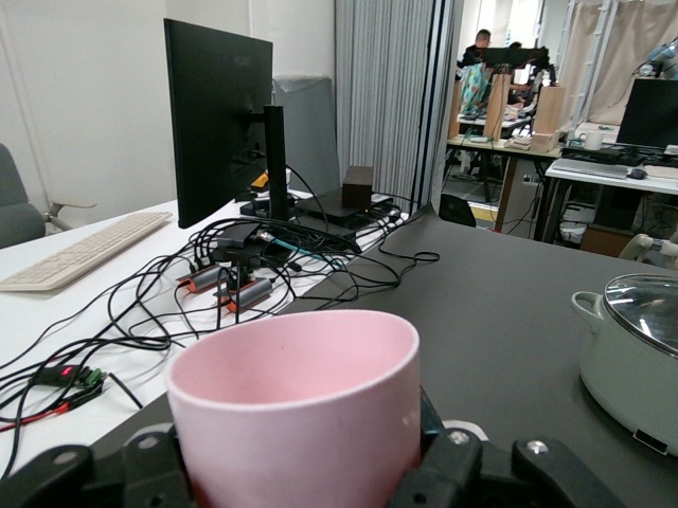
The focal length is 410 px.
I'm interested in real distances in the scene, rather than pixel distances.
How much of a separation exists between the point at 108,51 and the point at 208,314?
195.2 centimetres

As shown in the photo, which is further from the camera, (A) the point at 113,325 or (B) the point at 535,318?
(B) the point at 535,318

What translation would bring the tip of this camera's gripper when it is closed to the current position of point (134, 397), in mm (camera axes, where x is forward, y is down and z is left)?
(366, 119, 261)

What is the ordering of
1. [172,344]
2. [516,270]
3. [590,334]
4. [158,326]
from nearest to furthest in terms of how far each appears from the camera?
[590,334] < [172,344] < [158,326] < [516,270]

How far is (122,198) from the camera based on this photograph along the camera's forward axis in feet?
7.320

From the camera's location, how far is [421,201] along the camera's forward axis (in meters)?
1.256

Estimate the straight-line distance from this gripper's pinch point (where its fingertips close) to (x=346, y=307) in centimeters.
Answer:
59.4

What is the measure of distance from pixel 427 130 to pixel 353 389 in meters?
1.186

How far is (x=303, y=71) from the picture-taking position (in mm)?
2230

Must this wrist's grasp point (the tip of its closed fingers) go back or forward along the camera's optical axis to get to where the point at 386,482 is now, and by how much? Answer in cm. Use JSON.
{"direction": "back", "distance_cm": 5.1}

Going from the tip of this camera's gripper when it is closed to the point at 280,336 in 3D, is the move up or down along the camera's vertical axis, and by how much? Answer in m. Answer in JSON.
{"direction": "up", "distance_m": 0.033}

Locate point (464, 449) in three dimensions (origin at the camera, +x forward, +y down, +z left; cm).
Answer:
(10.7, 5.0, -3.2)

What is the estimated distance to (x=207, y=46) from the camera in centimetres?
68.0

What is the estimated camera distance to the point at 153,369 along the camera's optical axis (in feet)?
1.945

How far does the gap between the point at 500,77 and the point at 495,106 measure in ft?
0.546

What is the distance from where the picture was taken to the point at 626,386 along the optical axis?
19.27 inches

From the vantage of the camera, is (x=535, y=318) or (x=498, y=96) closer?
(x=535, y=318)

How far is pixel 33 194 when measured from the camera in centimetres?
185.5

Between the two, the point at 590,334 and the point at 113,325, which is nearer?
the point at 590,334

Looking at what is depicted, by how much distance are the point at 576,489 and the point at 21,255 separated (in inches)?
44.72

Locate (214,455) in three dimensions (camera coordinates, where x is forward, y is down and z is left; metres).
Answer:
(0.102, 0.050, 0.032)

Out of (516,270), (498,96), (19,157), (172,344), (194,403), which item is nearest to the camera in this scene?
(194,403)

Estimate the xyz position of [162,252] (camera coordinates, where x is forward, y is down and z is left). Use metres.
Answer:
(0.952, -0.014, 0.419)

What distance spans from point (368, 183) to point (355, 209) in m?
0.077

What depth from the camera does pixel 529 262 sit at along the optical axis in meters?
0.965

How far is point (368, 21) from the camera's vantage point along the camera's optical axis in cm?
222.4

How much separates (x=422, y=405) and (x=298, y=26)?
2.355 metres
